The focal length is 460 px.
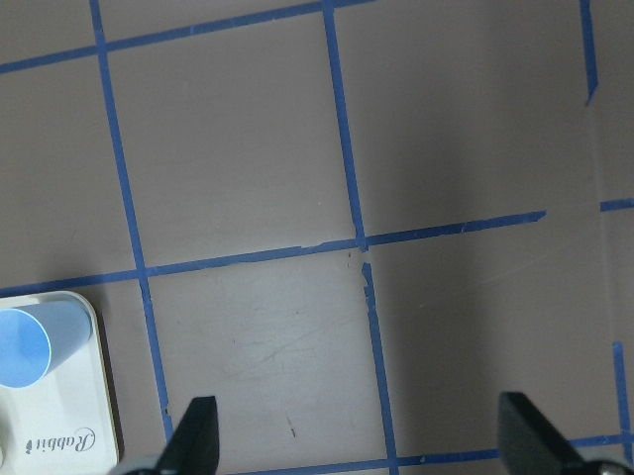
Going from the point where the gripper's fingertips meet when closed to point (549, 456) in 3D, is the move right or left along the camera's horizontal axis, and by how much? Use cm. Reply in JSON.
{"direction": "right", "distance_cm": 4.4}

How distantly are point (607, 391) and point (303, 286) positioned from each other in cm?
32.9

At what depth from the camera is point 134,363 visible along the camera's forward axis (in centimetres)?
50.7

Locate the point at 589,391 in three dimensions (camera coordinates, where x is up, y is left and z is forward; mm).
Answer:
(-156, -277, 469)

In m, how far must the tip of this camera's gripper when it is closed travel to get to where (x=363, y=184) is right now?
0.332

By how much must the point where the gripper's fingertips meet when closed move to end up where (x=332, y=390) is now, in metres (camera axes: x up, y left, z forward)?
(-0.104, -0.001, 0.331)

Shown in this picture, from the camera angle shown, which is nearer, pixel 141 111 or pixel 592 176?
pixel 592 176

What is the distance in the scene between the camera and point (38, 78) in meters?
0.488

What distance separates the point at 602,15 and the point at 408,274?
31.1cm

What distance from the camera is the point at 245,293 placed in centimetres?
49.0

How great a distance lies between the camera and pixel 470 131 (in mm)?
457

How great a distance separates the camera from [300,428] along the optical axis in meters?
0.498

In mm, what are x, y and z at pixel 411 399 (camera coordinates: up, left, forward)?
(-169, -97, 485)

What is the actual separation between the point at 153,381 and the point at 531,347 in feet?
1.329

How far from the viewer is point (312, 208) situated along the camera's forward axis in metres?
0.477

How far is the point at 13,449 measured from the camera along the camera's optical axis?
1.725 ft

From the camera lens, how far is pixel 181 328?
0.499 metres

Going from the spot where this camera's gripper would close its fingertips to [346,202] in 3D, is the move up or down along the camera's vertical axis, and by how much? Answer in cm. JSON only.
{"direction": "up", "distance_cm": 9.6}

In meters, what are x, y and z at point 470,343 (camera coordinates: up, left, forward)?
(-0.108, -0.155, 0.475)

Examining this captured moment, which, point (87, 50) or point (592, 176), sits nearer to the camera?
point (592, 176)

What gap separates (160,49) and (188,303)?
26.7cm

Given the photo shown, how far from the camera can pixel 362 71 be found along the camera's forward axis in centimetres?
46.1

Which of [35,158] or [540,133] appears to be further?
[35,158]

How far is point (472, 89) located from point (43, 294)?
0.499 meters

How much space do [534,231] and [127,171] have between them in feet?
1.397
